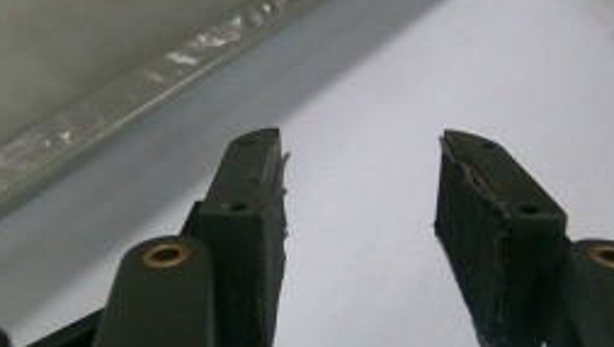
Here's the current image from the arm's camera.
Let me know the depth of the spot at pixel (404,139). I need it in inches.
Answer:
About 11.7 inches
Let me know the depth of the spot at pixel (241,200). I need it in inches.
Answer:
About 3.3 inches
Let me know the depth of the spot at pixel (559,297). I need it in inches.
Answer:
About 3.0 inches
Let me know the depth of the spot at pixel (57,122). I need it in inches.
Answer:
About 9.5 inches
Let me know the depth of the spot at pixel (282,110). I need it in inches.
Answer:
About 11.1 inches
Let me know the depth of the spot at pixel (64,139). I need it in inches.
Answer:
About 9.4 inches
